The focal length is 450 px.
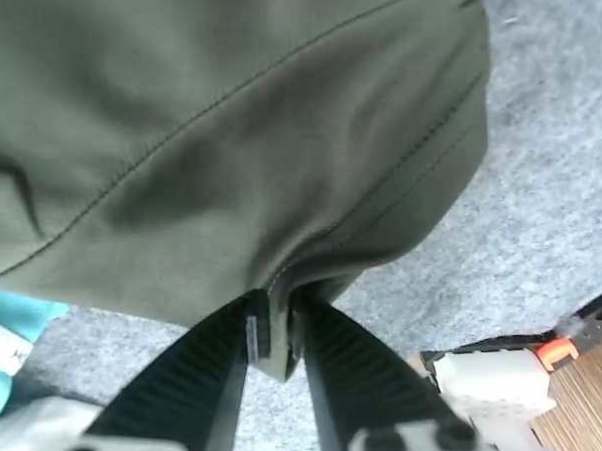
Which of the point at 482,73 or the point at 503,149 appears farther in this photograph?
the point at 503,149

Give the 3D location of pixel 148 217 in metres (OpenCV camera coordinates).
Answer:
(-0.041, -0.002, 0.121)

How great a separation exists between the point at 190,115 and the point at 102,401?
0.141 metres

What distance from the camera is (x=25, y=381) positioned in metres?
0.170

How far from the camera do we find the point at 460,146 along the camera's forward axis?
131 mm

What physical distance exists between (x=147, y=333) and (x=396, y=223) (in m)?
0.100

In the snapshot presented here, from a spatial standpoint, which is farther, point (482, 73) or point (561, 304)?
point (561, 304)

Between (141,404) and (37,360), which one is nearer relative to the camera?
(141,404)

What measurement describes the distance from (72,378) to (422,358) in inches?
6.13

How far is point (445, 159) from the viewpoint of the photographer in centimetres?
13.2

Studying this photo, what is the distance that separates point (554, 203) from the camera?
169mm

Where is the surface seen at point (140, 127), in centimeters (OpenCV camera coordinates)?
(-3.9, -2.4, 10.8)

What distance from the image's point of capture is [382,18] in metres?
0.104

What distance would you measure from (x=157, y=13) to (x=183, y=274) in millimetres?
73

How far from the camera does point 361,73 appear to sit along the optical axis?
4.42 inches

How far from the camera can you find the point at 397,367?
0.097 meters

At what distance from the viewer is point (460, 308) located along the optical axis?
0.200m
